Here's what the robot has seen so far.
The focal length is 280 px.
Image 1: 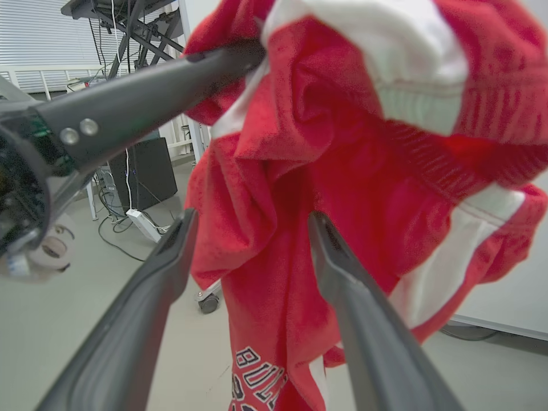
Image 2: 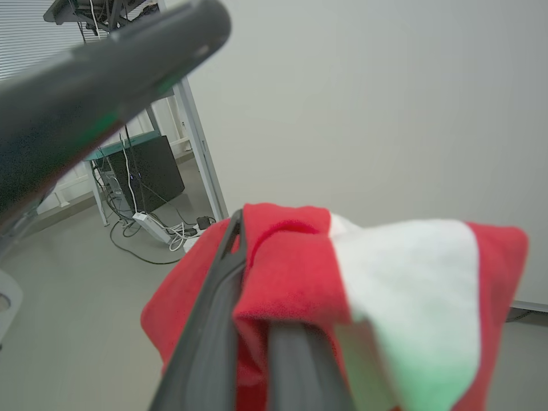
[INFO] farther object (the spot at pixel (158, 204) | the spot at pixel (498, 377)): the spot at pixel (158, 204)
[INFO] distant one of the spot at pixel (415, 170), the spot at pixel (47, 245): the spot at pixel (47, 245)
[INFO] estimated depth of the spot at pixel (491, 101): 49.1cm
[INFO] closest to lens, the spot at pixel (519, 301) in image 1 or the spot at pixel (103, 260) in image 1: the spot at pixel (519, 301) in image 1
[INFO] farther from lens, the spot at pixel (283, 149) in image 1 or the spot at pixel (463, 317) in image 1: the spot at pixel (463, 317) in image 1
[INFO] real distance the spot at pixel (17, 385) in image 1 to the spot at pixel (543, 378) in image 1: 132.5cm
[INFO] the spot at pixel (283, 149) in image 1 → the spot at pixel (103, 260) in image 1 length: 154.5cm
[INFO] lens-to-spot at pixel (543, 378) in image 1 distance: 60.4cm
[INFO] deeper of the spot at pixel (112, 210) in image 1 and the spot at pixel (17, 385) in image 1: the spot at pixel (112, 210) in image 1
